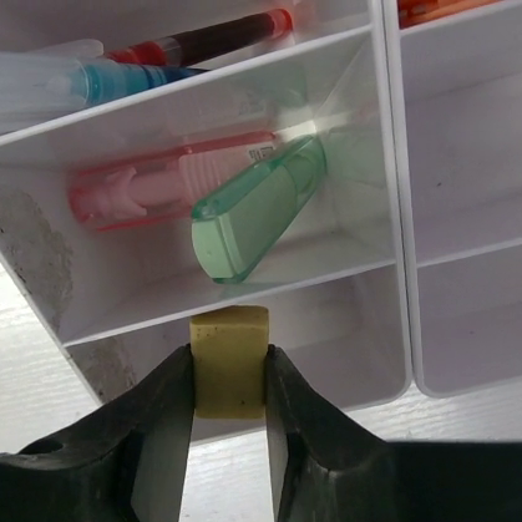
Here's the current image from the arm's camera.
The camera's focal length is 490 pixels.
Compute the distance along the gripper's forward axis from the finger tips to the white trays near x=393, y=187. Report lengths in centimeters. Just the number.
1.0

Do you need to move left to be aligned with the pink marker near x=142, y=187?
yes

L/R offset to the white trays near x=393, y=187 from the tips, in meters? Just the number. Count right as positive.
0.039

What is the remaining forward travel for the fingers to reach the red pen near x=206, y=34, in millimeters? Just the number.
80

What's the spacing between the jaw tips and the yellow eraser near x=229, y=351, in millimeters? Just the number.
15

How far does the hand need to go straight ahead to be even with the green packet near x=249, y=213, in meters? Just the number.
0.031

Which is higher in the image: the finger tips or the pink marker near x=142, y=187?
the pink marker near x=142, y=187

